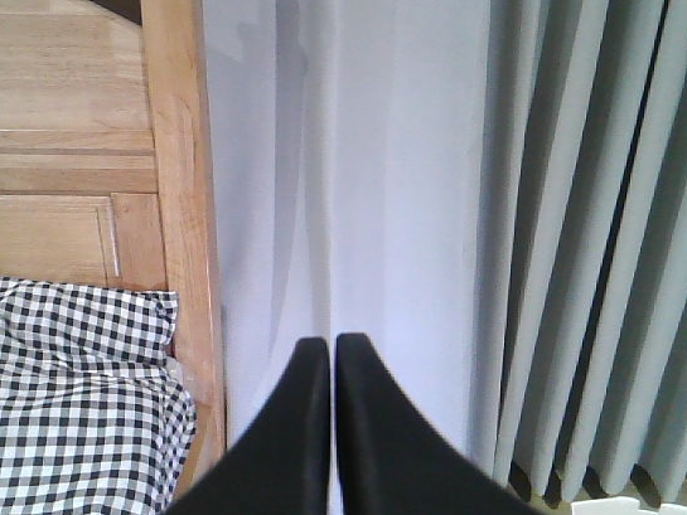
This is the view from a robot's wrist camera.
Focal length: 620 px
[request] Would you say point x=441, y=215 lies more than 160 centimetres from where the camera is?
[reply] no
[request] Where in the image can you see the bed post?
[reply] x=179, y=186
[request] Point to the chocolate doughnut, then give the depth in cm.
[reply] not in this picture
